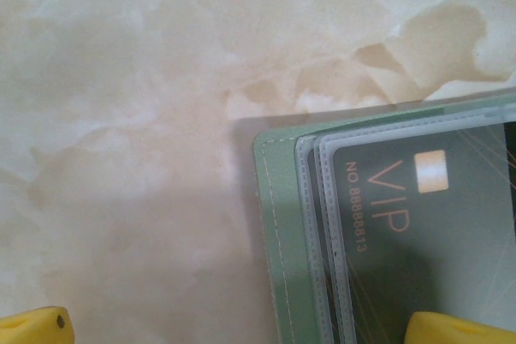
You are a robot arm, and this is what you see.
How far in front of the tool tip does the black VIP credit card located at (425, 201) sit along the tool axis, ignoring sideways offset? Around 0.014 m
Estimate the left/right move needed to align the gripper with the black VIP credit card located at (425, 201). 0.051 m to the right
